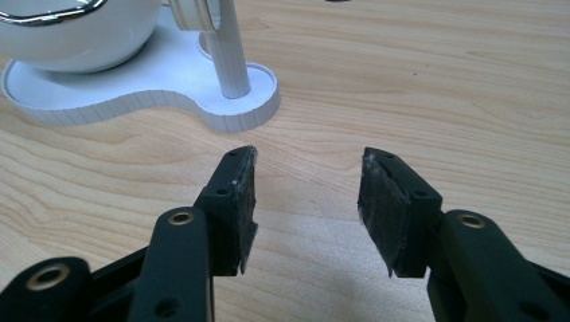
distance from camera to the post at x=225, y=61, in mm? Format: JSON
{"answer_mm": 176}
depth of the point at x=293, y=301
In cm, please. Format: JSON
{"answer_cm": 13}
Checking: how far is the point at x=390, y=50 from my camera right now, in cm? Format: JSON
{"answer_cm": 24}
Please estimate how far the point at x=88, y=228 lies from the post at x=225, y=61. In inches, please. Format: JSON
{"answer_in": 5}
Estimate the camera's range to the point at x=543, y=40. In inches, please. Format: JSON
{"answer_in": 9}
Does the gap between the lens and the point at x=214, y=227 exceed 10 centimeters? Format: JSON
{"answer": false}
